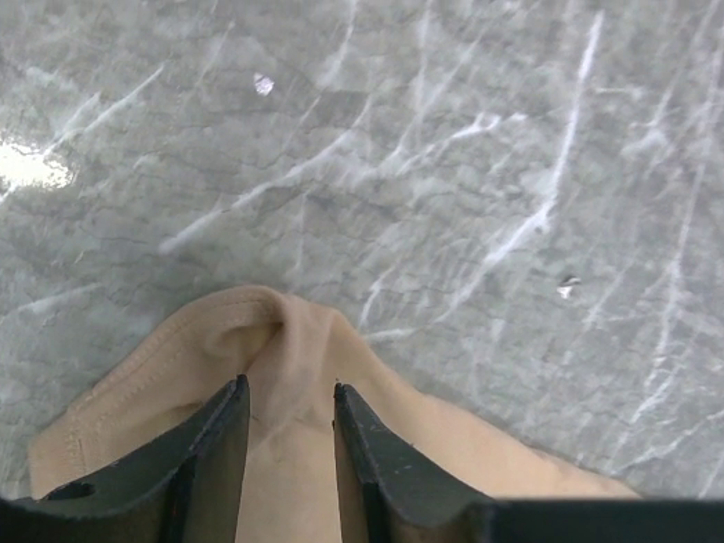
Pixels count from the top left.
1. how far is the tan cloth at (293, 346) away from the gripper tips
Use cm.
about 4 cm
